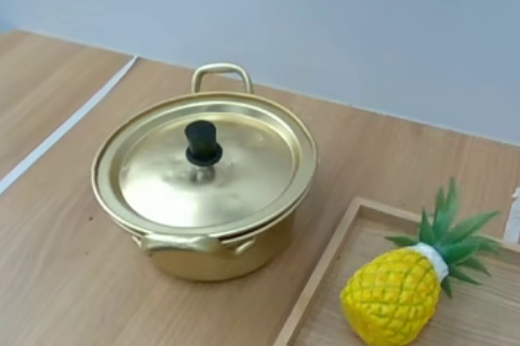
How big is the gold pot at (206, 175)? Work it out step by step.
Actual span ≈ 16.6 cm
Edges: (149, 108), (281, 250)
Apparent span = √((281 - 149)² + (250 - 108)²) = 194 px
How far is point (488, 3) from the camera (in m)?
0.462
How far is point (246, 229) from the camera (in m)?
0.381
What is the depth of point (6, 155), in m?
0.553
